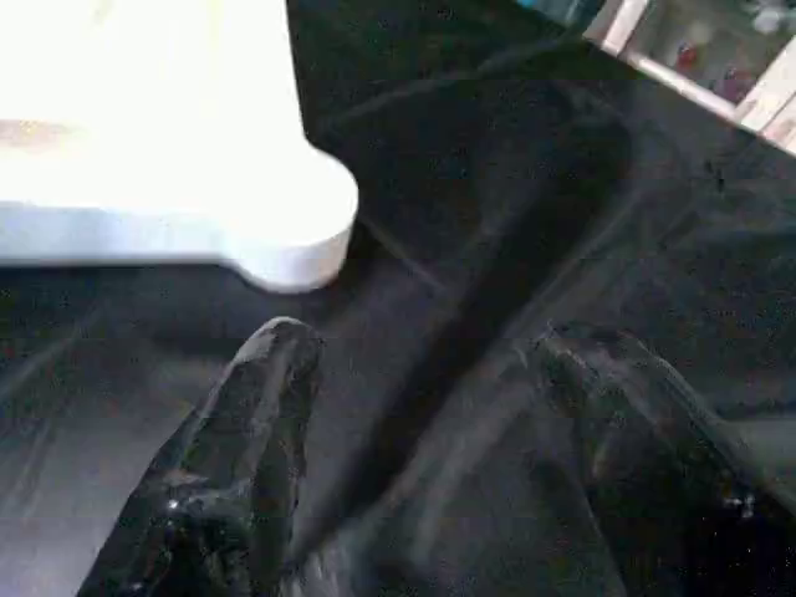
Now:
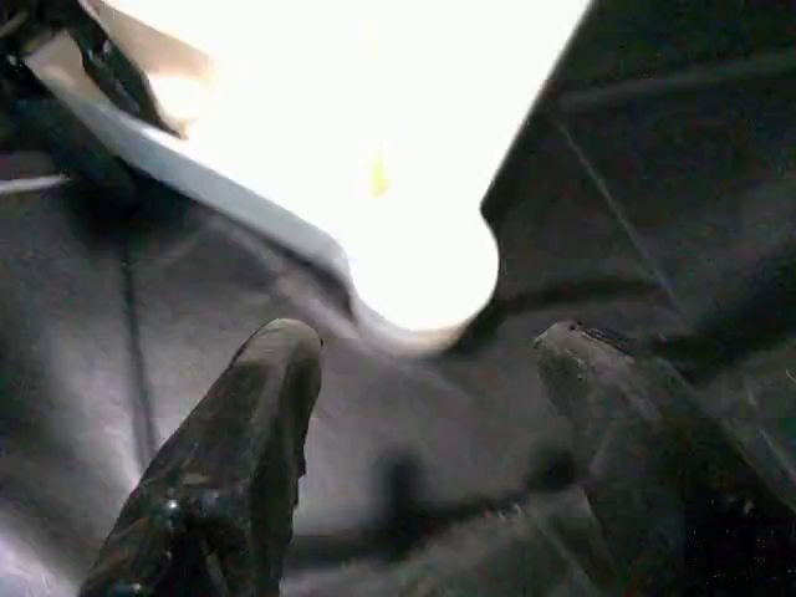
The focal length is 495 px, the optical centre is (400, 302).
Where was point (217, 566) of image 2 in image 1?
on the gripper
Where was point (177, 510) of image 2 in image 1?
on the gripper
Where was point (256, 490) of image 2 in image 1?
on the gripper
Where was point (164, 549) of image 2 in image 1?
on the gripper
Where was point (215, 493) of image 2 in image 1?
on the gripper
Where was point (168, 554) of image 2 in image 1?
on the gripper
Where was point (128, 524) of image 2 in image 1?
on the gripper
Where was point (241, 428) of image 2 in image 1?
on the gripper
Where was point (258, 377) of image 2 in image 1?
on the gripper
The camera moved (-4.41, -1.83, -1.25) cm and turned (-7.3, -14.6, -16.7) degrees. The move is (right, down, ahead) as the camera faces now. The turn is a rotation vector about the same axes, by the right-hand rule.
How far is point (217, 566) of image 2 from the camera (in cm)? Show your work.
Match in image 1: it moves with the camera, so can't triangulate
Depth ≈ 5.7 cm
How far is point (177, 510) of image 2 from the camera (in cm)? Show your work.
Match in image 1: it moves with the camera, so can't triangulate
Depth ≈ 5.3 cm
